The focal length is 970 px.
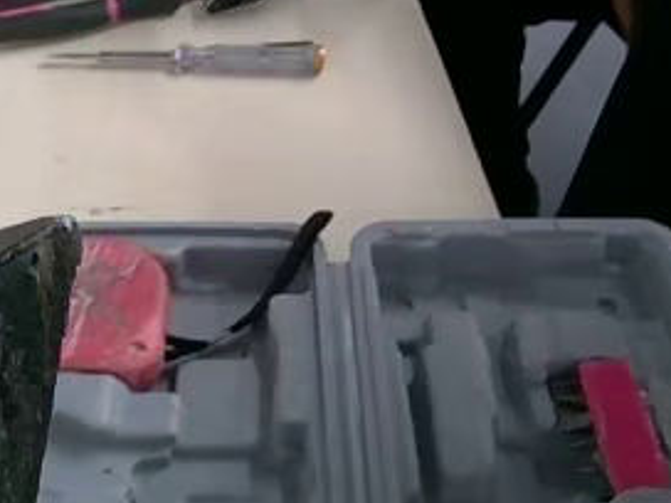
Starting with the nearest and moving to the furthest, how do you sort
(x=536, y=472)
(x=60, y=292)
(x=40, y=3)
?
(x=60, y=292) < (x=536, y=472) < (x=40, y=3)

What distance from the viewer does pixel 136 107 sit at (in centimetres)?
40.9

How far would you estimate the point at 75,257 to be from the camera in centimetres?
10.7

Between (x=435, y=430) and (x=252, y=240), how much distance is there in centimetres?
9.1

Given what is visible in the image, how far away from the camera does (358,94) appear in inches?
16.63

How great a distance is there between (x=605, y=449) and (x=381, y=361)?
0.222 feet

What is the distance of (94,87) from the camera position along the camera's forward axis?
42.0cm

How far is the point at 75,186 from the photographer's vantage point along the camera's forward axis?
0.369 meters

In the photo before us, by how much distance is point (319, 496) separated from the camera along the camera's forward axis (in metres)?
0.256

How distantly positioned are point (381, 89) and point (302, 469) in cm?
20.6

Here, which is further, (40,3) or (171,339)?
(40,3)

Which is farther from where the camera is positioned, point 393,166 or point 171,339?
point 393,166

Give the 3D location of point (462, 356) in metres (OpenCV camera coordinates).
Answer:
(0.039, 0.032, 0.298)

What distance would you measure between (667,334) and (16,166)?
0.812ft

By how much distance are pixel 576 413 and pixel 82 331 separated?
0.150 meters

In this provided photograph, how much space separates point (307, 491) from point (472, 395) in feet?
0.193

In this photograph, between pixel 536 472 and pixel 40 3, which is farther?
pixel 40 3

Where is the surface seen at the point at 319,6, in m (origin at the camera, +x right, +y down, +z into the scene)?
(-0.007, -0.124, 0.479)

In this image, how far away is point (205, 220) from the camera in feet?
1.089

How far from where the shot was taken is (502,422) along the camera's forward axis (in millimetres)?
287

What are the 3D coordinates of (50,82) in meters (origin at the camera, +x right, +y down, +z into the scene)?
(-0.126, -0.075, 0.422)

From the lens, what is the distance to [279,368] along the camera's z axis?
0.288 metres

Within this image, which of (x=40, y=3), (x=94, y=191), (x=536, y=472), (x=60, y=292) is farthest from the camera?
(x=40, y=3)
